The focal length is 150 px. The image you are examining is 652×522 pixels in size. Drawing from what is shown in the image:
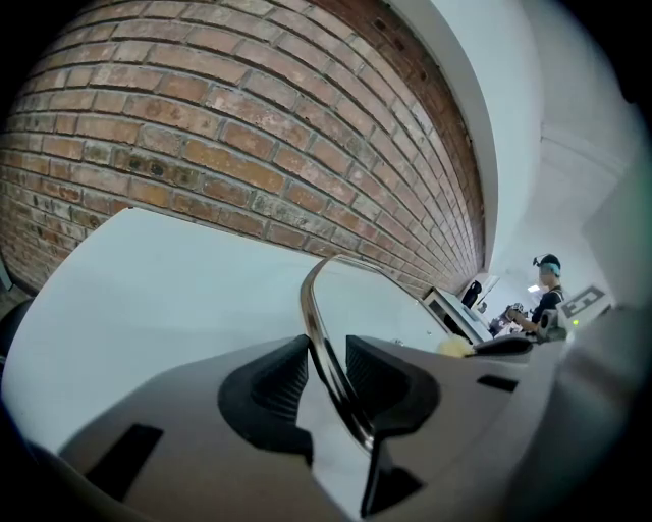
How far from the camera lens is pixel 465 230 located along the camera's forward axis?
865mm

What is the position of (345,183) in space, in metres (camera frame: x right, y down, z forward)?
(0.055, -0.214, 0.392)

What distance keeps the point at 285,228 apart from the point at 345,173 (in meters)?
0.219

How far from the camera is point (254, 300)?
178mm

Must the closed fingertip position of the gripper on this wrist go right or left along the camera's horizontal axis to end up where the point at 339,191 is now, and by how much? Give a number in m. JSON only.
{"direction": "right", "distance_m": 0.031}

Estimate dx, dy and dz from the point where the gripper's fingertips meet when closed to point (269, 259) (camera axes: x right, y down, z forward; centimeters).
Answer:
(-10.6, -5.7, 15.1)

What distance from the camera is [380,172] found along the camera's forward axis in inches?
16.04

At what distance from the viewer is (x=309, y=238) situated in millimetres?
453

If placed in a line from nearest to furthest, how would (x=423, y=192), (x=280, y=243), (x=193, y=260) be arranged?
(x=193, y=260) < (x=280, y=243) < (x=423, y=192)

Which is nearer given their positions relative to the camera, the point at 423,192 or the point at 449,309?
the point at 423,192

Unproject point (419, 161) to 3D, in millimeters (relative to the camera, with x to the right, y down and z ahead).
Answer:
(320, -342, 425)

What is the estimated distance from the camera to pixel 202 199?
282 mm

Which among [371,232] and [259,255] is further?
[371,232]

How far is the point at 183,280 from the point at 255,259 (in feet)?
0.377

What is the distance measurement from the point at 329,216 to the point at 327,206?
32 mm

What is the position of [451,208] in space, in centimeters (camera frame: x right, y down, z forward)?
(66.1, -27.8, 65.2)

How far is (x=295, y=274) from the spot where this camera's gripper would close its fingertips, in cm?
17.1

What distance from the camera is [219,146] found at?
0.236 metres

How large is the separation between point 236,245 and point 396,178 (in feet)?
1.617

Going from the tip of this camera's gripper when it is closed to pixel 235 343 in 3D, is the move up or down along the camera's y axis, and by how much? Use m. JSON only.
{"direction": "down", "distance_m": 0.025}

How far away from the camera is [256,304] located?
17.5 centimetres

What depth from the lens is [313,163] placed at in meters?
0.332

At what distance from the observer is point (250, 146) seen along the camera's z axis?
261 millimetres

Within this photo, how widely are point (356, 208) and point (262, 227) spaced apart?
0.912 ft

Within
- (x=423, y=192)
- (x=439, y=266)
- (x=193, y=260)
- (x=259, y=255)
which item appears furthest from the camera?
(x=439, y=266)

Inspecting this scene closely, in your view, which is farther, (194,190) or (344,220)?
(344,220)

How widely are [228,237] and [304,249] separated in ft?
0.819
